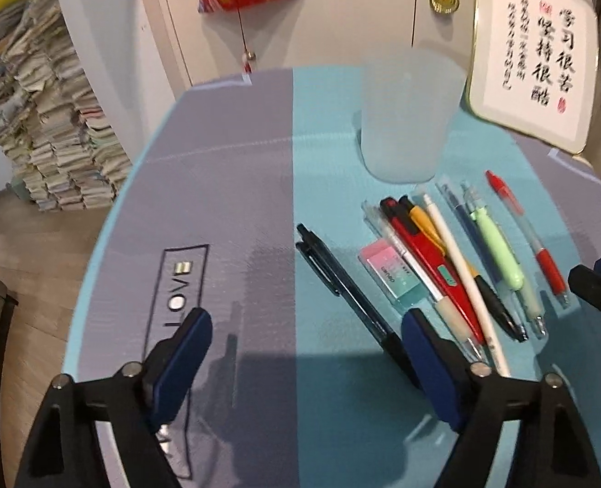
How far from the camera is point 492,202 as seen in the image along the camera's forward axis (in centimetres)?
19.6

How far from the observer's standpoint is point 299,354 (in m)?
0.151

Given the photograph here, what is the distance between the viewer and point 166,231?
209 millimetres

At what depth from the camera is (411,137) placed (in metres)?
0.174

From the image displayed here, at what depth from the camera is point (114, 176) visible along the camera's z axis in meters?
0.854

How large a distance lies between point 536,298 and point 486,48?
279mm

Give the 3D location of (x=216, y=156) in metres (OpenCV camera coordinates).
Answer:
(-0.082, -0.084, 0.253)

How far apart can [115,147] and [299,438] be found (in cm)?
97.5

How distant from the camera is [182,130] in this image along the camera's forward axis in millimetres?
289

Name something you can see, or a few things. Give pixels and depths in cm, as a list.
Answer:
- slim black pen [341,280]: 17.1 cm
- frosted plastic cup [405,118]: 16.2 cm
- blue-and-grey table [227,177]: 23.5 cm

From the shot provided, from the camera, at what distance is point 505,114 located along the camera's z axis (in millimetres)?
242

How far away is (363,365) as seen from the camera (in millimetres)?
143

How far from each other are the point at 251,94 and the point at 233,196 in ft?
0.605

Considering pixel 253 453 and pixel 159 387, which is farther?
pixel 253 453

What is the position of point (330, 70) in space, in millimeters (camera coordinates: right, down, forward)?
(41, -251, 347)

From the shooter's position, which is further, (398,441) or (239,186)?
(239,186)

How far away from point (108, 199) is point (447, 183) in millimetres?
1203

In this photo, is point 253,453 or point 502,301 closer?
point 253,453
